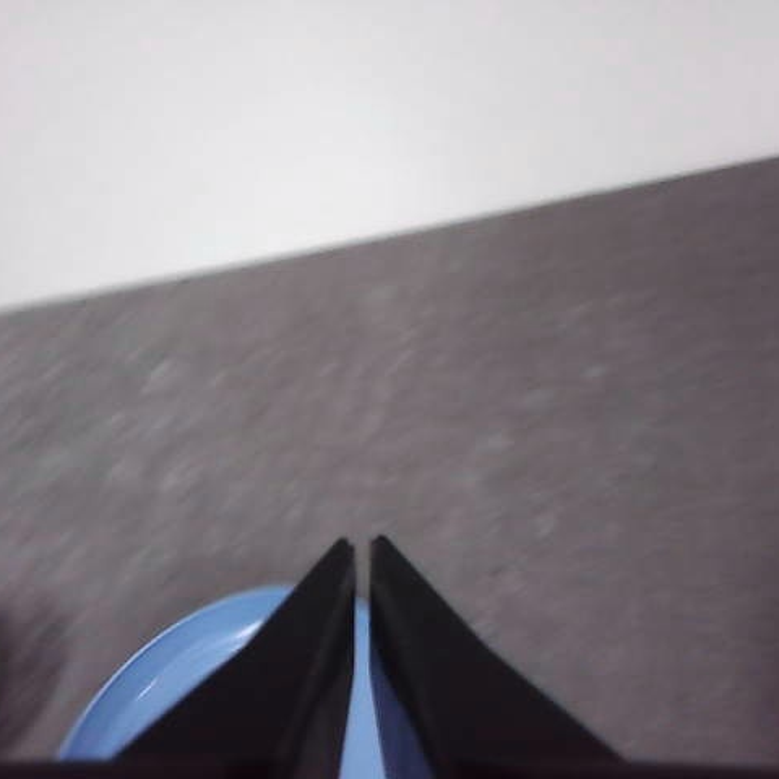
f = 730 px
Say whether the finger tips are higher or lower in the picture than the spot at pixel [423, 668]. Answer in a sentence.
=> The finger tips are higher in the picture.
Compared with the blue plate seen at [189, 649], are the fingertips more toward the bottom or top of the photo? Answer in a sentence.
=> The fingertips are closer to the top edge than the blue plate seen at [189, 649].
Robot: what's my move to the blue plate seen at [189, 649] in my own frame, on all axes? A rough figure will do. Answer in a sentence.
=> The gripper-frame move from the fingertips to the blue plate is 10 cm to the left, 21 cm down and 23 cm forward.
